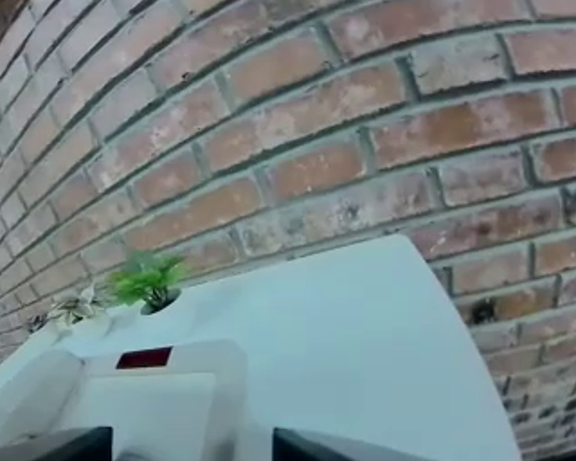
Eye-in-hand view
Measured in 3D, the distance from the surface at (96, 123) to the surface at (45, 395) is 35.7 cm.
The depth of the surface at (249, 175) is 32.5 cm.
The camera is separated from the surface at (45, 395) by 8.8 cm.
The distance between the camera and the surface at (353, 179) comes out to 31.8 cm.
